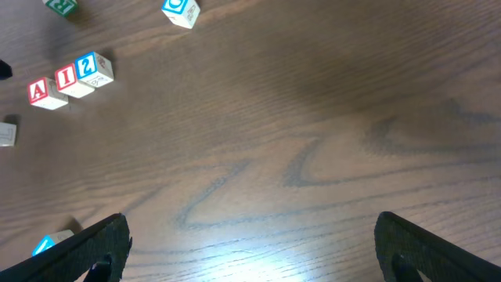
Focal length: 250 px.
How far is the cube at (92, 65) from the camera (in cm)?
30.7
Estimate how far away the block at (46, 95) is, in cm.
32.0
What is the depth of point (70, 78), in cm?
31.4
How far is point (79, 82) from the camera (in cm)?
31.5
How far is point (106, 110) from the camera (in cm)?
33.4
